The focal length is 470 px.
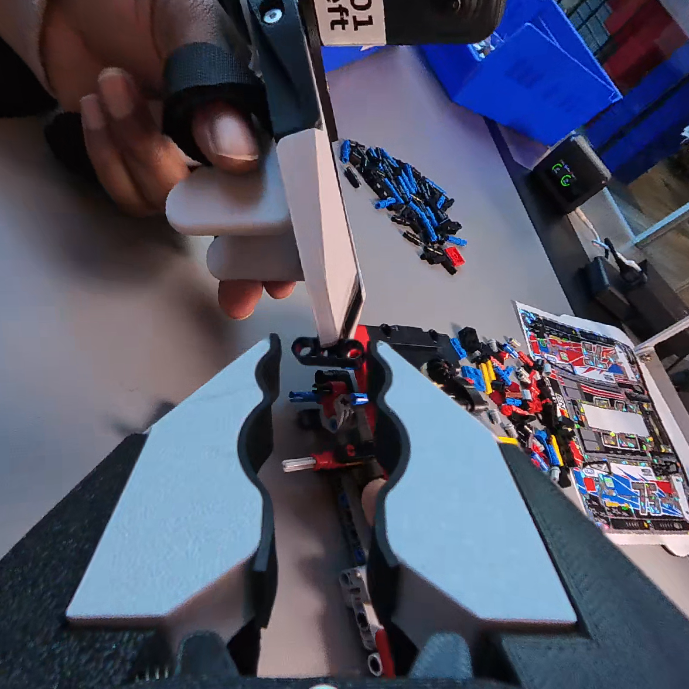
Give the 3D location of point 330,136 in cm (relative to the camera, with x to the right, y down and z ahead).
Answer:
(-0.6, -8.9, 21.6)

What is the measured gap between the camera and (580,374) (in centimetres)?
42.2

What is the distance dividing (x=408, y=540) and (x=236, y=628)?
0.100ft

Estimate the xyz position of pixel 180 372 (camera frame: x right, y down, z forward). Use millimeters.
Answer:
(-70, 13, 198)

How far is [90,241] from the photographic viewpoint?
207 millimetres

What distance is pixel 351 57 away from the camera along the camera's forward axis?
0.442 m

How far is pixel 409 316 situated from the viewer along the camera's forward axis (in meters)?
0.320

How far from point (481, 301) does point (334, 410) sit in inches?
8.70

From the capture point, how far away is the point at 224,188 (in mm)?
163

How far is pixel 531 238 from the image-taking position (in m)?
0.530

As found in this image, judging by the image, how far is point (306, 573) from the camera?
0.604 ft

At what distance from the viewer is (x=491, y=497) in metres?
0.080

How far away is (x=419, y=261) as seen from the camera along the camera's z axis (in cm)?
36.3

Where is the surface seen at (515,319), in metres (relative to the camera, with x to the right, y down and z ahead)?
(0.146, -0.019, 0.412)
